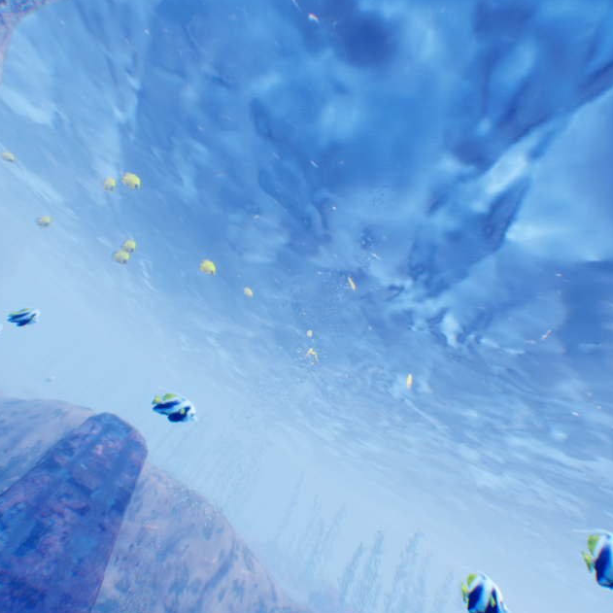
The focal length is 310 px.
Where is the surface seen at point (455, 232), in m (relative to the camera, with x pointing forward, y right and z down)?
(9.20, 4.39, -2.18)

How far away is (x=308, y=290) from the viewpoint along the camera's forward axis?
15.5 m

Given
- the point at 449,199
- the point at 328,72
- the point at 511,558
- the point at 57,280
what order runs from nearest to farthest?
the point at 328,72
the point at 449,199
the point at 511,558
the point at 57,280

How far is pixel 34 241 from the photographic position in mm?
39309

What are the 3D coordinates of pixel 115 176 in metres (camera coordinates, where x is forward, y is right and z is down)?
(16.93, -10.40, -7.07)

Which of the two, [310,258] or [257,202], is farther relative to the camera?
[310,258]

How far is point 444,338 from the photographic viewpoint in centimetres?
1294

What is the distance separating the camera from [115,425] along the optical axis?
825cm

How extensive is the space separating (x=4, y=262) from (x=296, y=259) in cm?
4123

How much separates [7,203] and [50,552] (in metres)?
41.0

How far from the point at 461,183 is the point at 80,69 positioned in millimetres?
14829

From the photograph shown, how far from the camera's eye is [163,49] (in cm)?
965

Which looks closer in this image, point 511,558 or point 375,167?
point 375,167

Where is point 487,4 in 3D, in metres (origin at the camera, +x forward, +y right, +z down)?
(5.63, 3.25, -5.43)

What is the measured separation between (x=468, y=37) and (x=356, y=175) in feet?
13.1

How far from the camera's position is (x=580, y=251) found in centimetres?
784

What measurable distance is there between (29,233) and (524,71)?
49213 mm

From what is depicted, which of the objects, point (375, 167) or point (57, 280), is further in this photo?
point (57, 280)

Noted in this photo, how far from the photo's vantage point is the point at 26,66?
45.2ft

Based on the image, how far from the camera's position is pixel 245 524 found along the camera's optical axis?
4084cm

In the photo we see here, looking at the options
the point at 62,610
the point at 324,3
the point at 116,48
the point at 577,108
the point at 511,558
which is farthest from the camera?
the point at 511,558

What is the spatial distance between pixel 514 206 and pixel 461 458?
755 inches

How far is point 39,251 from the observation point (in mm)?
42272
